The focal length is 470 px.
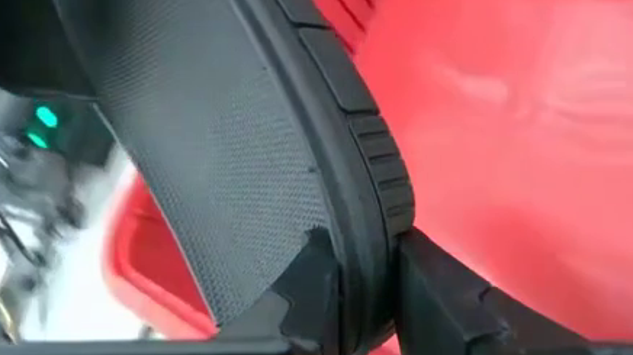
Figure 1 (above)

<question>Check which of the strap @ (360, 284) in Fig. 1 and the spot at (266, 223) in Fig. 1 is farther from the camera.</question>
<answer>The spot at (266, 223) in Fig. 1</answer>
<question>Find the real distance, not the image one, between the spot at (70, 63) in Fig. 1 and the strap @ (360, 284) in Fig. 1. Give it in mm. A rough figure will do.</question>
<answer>156 mm</answer>
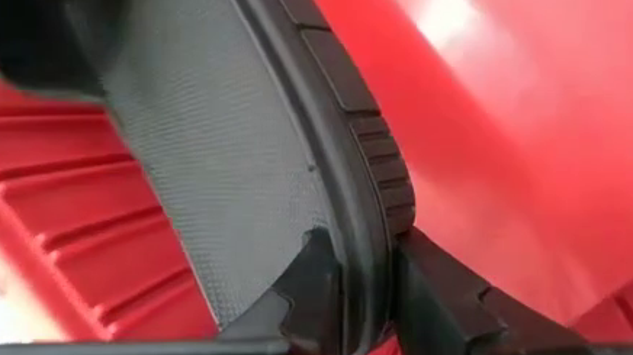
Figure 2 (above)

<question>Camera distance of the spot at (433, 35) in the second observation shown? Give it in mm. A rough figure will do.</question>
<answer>285 mm</answer>
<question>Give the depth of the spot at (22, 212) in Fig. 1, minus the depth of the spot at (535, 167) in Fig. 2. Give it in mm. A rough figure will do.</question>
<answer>2490 mm</answer>
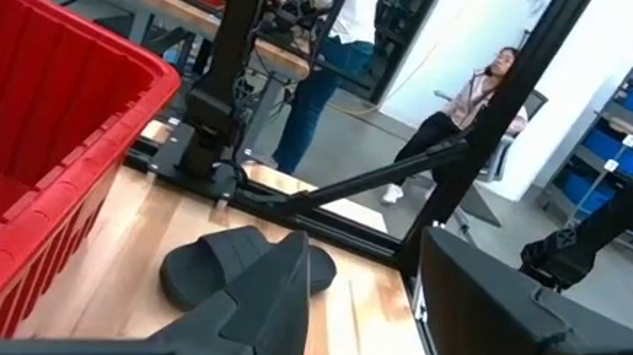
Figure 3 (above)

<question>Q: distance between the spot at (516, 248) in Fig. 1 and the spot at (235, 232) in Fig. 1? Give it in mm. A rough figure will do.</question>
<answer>334 mm</answer>
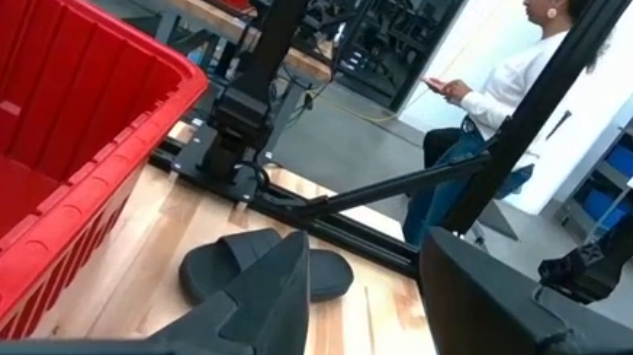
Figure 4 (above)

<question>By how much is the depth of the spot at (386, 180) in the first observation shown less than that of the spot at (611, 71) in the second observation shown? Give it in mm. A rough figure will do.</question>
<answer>158 mm</answer>
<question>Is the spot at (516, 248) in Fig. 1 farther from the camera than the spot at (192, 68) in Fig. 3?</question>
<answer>No</answer>
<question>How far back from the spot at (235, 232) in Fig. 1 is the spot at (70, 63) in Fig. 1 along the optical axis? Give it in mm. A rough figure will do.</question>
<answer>38 mm</answer>
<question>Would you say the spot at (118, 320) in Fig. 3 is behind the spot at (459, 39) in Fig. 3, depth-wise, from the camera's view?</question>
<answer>No</answer>
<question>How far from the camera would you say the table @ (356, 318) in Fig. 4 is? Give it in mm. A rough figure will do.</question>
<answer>618 mm</answer>
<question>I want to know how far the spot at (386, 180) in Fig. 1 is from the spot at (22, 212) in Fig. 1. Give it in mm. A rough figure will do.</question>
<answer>3186 mm</answer>
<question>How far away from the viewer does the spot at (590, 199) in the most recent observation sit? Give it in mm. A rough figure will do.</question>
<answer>4647 mm</answer>
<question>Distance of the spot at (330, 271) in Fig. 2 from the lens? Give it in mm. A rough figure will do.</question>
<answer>81 mm</answer>
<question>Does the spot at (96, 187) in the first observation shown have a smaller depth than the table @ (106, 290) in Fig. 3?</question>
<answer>No</answer>
